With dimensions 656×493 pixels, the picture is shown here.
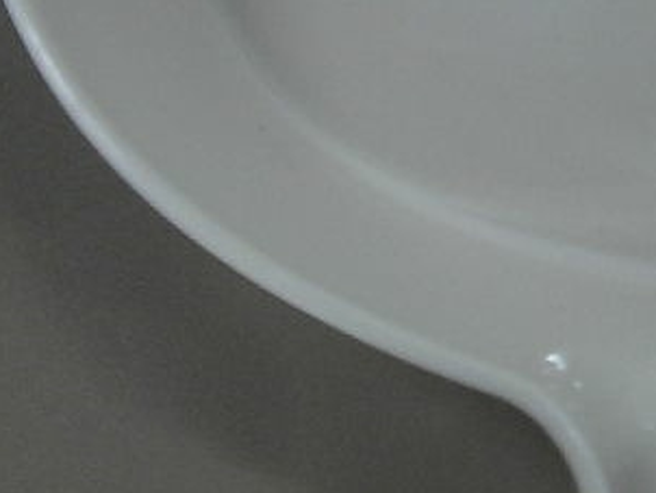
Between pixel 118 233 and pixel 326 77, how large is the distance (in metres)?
0.048

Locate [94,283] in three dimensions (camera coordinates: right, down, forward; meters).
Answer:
(-0.042, 0.007, 0.192)

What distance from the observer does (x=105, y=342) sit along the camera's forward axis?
7.60 inches

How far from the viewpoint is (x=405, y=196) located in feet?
0.579

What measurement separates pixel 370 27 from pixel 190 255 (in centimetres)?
5.3

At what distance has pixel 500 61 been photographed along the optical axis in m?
0.173

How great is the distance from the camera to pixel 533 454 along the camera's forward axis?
0.181 m

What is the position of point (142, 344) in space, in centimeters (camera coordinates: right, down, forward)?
(-3.4, 1.8, 19.2)

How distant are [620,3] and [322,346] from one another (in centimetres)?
8.1

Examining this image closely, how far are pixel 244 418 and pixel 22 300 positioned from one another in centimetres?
4.6

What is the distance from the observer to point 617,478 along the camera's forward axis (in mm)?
146

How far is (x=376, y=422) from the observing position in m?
0.186

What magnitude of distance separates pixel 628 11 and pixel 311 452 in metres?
0.097

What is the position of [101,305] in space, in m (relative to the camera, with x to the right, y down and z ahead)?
(-0.041, 0.011, 0.193)

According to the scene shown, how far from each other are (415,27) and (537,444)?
3.06 inches

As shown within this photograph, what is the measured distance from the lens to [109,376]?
0.194m

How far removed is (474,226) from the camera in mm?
175

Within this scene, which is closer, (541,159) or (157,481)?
(541,159)

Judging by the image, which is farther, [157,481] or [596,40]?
[157,481]

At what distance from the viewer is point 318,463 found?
188mm
